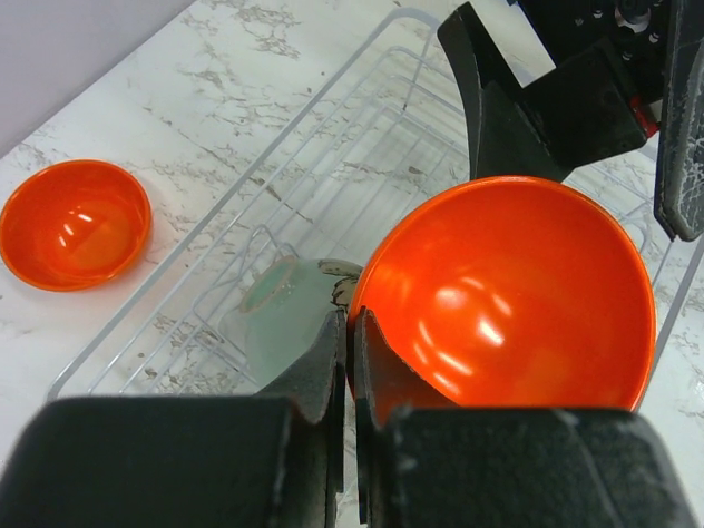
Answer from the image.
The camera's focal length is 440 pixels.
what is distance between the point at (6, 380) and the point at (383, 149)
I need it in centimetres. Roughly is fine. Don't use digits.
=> Thirty-nine centimetres.
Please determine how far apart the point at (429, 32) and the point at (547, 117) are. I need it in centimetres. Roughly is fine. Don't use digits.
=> Thirty-four centimetres.
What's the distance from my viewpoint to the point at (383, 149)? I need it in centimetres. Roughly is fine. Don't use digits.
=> Forty-five centimetres.
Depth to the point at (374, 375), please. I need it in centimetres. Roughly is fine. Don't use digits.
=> Nine centimetres.
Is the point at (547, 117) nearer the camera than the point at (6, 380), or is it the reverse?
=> The point at (547, 117).
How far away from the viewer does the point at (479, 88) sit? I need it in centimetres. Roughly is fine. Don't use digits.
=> Twenty-one centimetres.
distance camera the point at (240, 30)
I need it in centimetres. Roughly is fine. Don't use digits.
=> Forty-nine centimetres.
